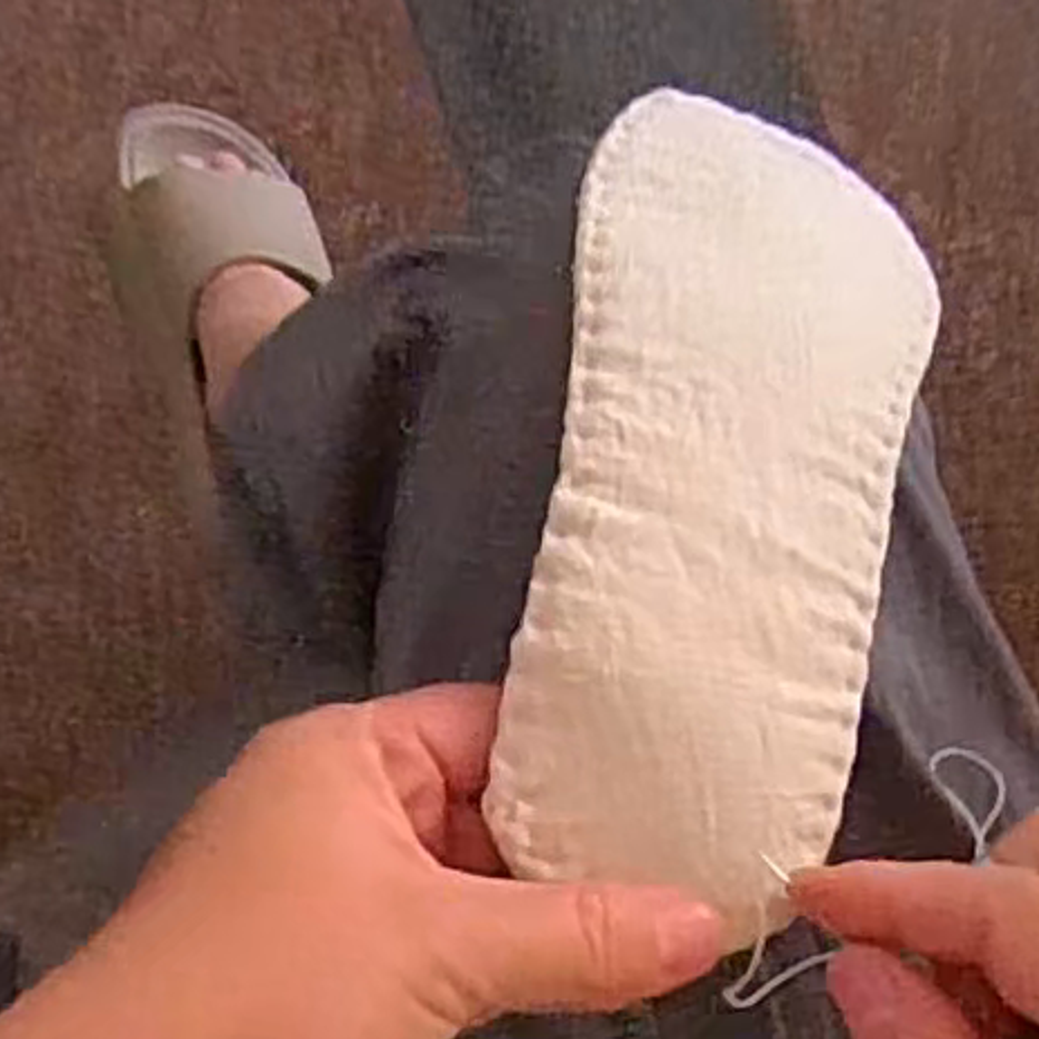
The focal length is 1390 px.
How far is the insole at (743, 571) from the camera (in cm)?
28.4
